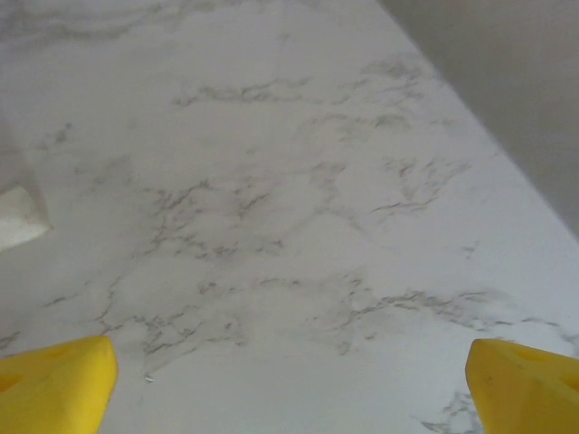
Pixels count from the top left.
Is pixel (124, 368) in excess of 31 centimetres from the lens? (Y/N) N
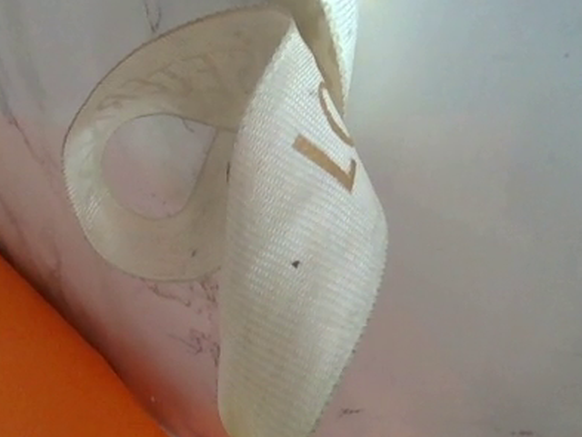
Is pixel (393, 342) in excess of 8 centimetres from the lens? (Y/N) Y
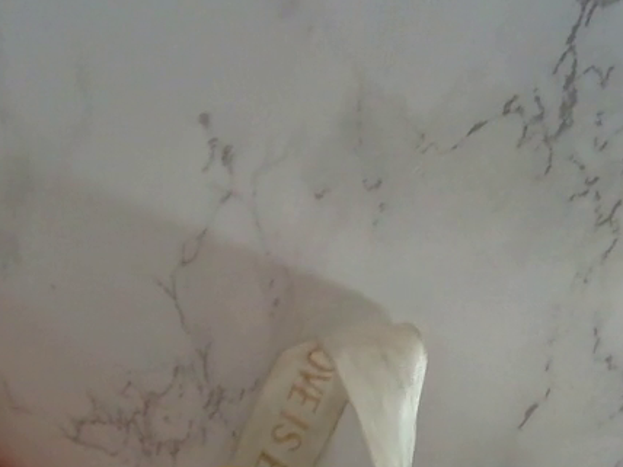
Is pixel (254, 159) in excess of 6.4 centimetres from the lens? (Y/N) Y
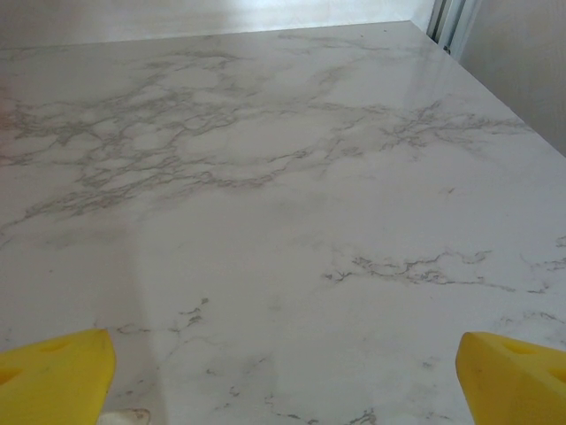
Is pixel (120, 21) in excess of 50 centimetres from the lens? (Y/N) N
